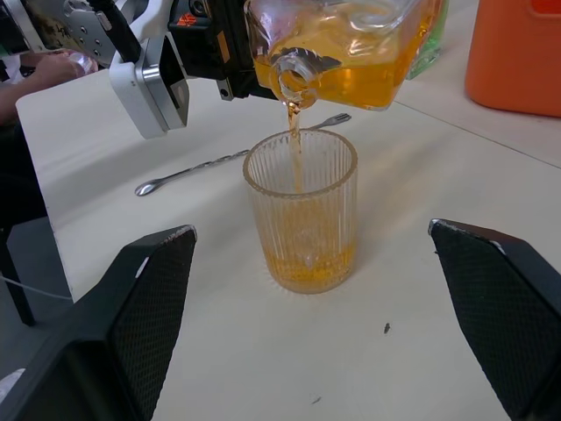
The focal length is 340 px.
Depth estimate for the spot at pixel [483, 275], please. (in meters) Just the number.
0.078

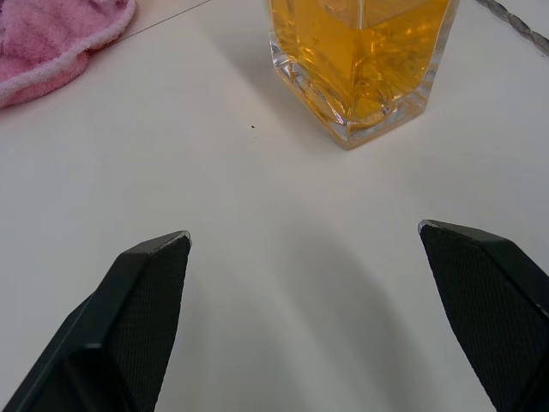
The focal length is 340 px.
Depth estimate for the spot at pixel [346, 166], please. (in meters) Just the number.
0.166

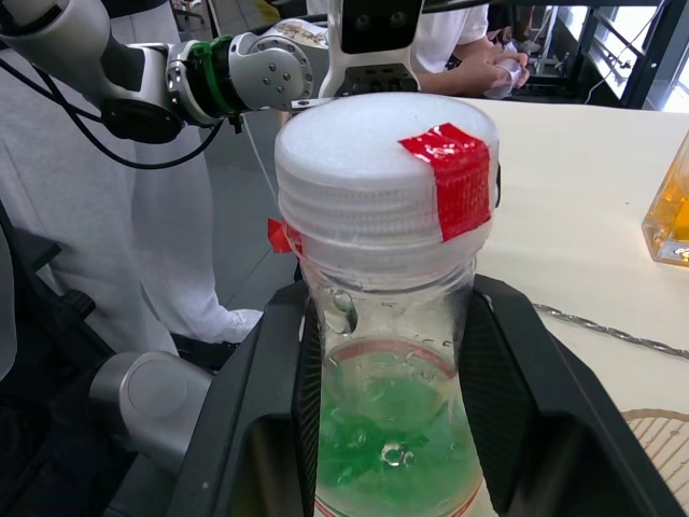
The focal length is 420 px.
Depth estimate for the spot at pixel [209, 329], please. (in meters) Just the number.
1.117

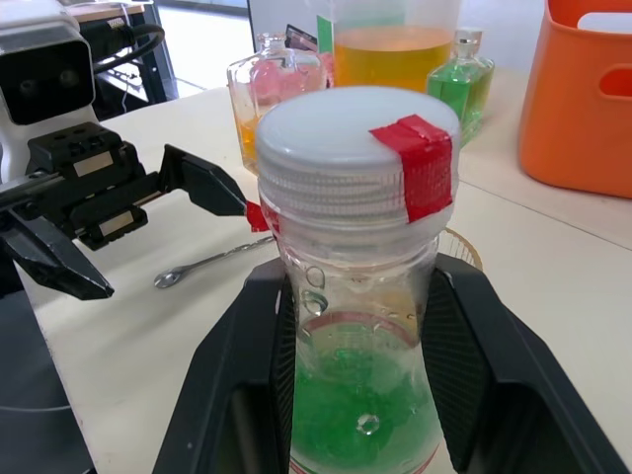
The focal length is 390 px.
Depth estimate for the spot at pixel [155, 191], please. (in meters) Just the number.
0.241

